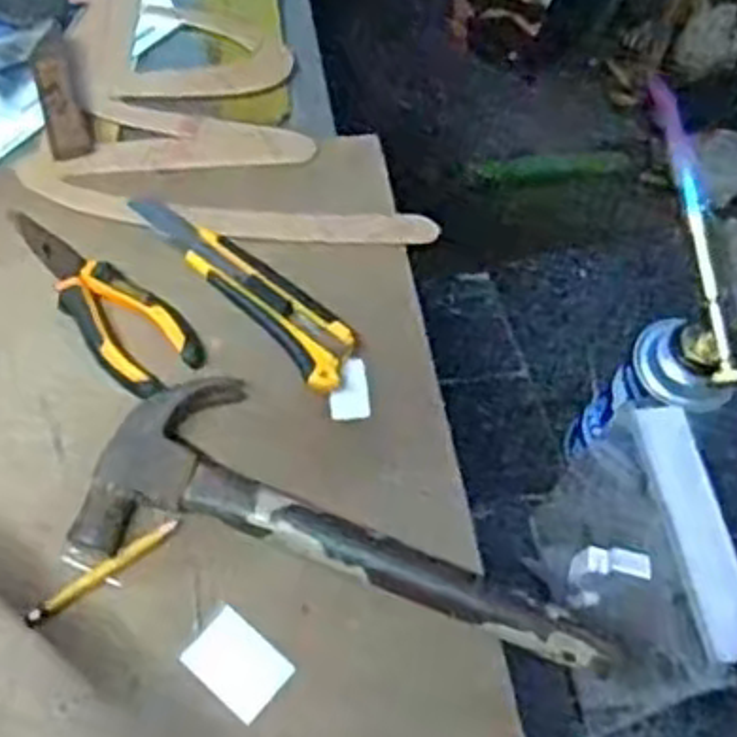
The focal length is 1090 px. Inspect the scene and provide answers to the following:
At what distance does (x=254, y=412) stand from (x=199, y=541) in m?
0.088

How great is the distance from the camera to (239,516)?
60.0 centimetres

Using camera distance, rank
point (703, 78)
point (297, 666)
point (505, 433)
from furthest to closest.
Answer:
point (703, 78) → point (505, 433) → point (297, 666)

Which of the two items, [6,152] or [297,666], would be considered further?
[6,152]

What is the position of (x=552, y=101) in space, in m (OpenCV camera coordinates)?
(0.263, -0.386, 1.583)

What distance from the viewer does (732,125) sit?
1.616 meters

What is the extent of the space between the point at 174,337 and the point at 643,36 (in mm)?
1157

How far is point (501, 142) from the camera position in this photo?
5.175 ft

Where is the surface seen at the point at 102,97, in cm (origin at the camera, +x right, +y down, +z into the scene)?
(-18.8, -19.2, 74.7)

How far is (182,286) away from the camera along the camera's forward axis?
669 millimetres

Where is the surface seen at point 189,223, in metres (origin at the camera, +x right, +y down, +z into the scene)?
(-0.115, -0.093, 0.686)

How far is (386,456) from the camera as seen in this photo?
65.1cm

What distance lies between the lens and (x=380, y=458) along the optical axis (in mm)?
650

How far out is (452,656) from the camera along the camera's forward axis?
0.598m

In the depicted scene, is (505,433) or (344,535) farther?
(505,433)

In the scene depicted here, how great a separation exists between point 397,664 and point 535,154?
1118 mm

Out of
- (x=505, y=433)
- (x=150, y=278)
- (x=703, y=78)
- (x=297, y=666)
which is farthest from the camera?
(x=703, y=78)

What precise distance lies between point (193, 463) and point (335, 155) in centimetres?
24.9

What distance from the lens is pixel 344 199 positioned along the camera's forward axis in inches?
28.19

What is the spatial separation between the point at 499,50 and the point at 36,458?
1.113 metres

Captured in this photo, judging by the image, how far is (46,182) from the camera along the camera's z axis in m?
0.700

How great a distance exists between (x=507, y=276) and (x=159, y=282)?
1.206ft

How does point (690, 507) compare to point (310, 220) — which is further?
point (310, 220)
